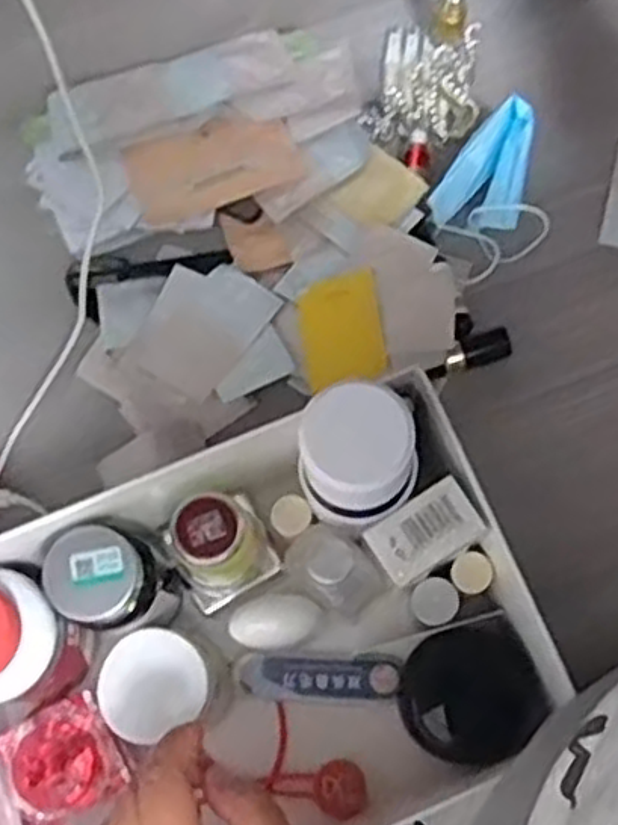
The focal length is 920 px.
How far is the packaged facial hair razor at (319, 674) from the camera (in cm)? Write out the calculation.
Edges: (238, 678), (400, 678)
Actual size across the line of sight ≈ 9.5 cm
Size in the image = 400 - 238 = 162 px
Distance from the camera = focal length · actual size / size in the image = 920 · 9.5 / 162 = 54.0 cm
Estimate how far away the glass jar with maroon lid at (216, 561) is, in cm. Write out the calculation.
Edges: (192, 496), (247, 597)
Actual size across the line of sight ≈ 6.4 cm
Size in the image = √((247 - 192)² + (597 - 496)²) = 115 px
Distance from the camera = focal length · actual size / size in the image = 920 · 6.4 / 115 = 51.2 cm
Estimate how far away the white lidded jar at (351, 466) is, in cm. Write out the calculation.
Edges: (358, 381), (359, 533)
Actual size across the line of sight ≈ 7.1 cm
Size in the image = √((359 - 358)² + (533 - 381)²) = 152 px
Distance from the camera = focal length · actual size / size in the image = 920 · 7.1 / 152 = 43.0 cm
